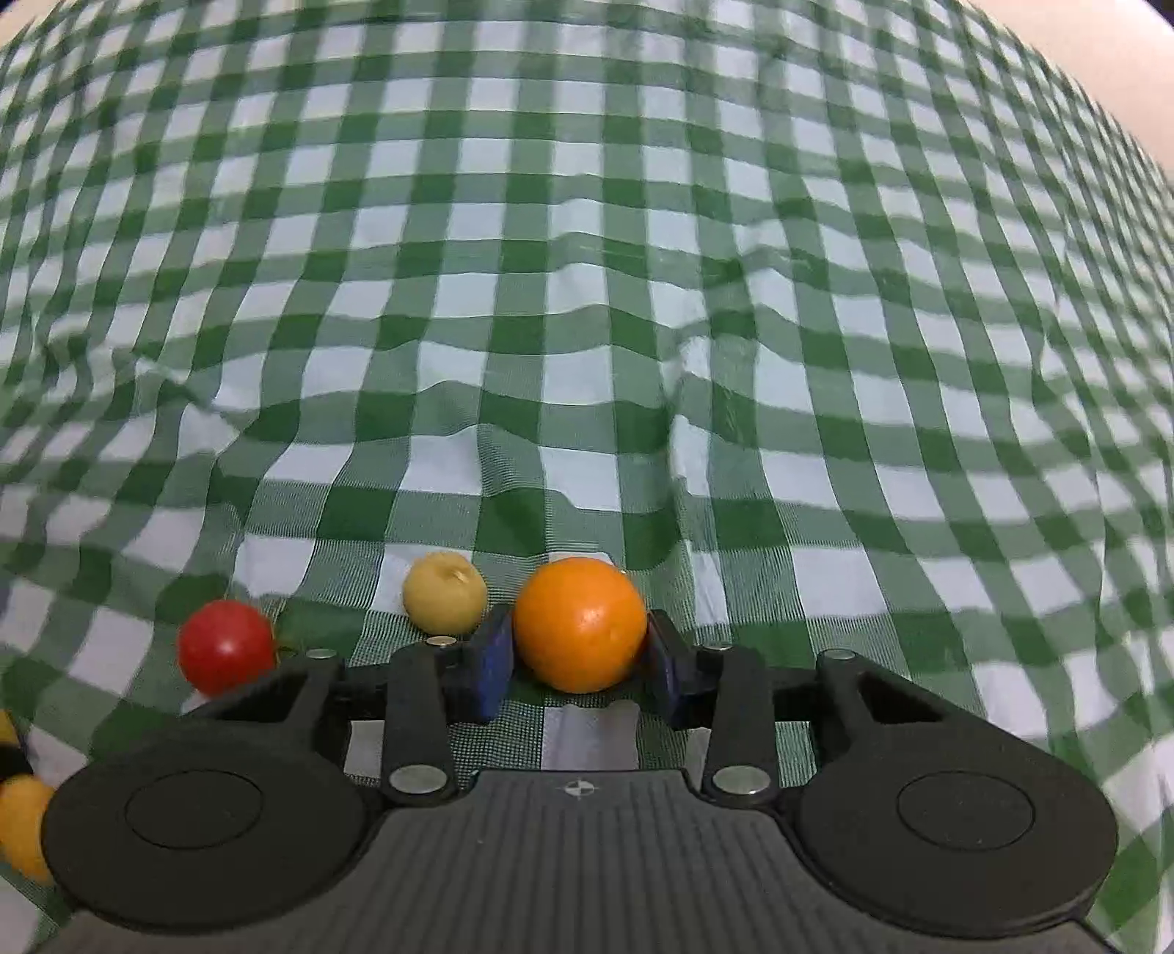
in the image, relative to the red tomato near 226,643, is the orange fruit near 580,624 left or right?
right

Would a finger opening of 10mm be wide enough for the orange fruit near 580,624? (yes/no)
no

